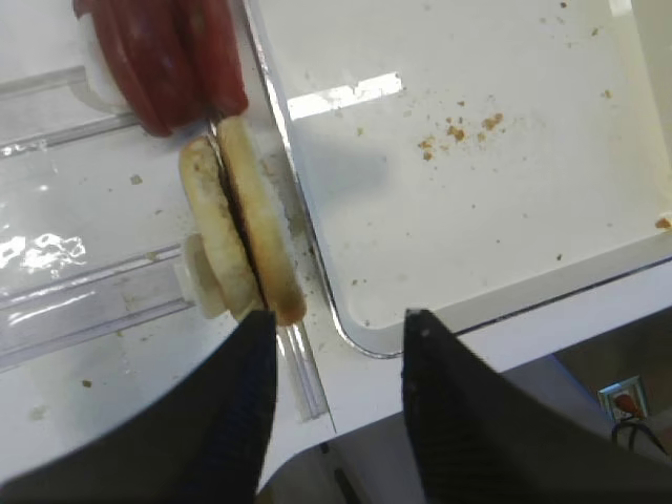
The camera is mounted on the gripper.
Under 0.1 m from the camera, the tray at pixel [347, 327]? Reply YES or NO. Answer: NO
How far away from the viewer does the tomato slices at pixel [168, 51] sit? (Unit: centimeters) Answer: approximately 23.1 cm
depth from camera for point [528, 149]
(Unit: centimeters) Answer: approximately 31.8 cm
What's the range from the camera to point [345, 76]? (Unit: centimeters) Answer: approximately 29.5 cm
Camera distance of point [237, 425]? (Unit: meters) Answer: approximately 0.082 m
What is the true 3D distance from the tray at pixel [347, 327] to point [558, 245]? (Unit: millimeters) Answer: approximately 143 mm
